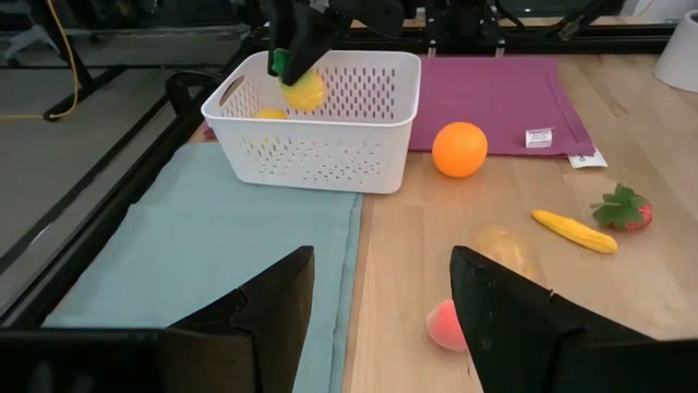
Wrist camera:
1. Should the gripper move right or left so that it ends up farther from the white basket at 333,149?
Right.
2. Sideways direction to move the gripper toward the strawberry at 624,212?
Right.
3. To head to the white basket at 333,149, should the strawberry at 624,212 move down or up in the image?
Up.
